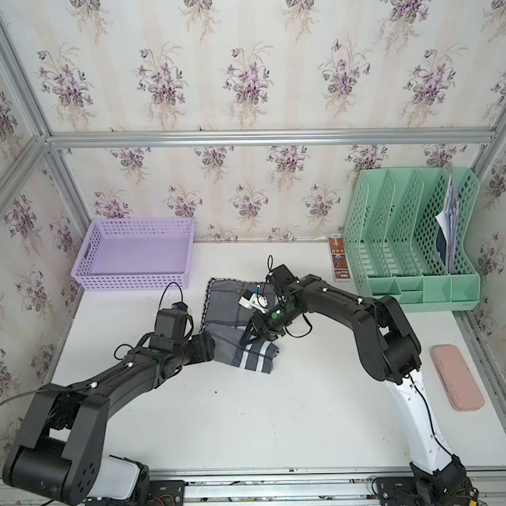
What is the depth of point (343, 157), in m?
1.055
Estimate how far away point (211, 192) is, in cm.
112.9
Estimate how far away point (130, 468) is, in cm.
63.8
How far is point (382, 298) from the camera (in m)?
0.651
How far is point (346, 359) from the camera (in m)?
0.968
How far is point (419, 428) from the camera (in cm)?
63.5
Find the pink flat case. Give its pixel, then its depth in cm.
(464, 394), 87.4 cm
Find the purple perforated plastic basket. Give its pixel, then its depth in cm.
(112, 250), 122.3 cm
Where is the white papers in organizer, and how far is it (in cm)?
(447, 219), 93.1 cm
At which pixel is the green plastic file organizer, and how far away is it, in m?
(410, 234), 1.097 m
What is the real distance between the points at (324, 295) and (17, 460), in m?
0.552
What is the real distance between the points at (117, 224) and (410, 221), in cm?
93.7
